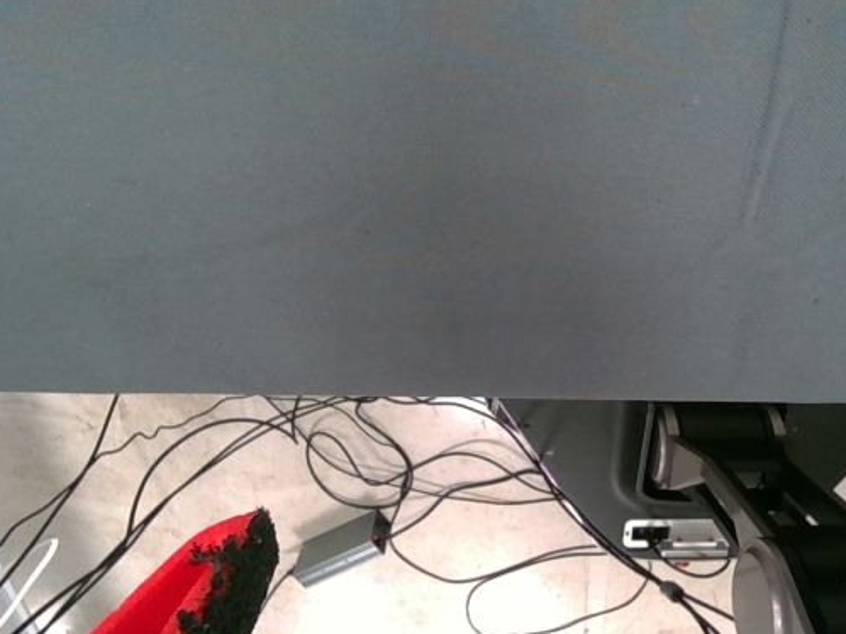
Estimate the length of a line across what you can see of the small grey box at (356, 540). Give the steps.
Physical size ≈ 23.9 cm
Edge pixels: (294, 569), (391, 525)
Apparent size = √((391 - 294)² + (569 - 525)²) = 107 px
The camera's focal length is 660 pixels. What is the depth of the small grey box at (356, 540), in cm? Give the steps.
Distance from the camera = focal length · physical size / apparent size = 660 · 23.9 / 107 = 147.4 cm
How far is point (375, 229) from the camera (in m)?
0.22
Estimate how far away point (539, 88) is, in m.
0.20
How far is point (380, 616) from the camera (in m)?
1.66
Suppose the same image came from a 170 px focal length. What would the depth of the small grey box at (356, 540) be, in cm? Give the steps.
Distance from the camera = focal length · physical size / apparent size = 170 · 23.9 / 107 = 38.0 cm
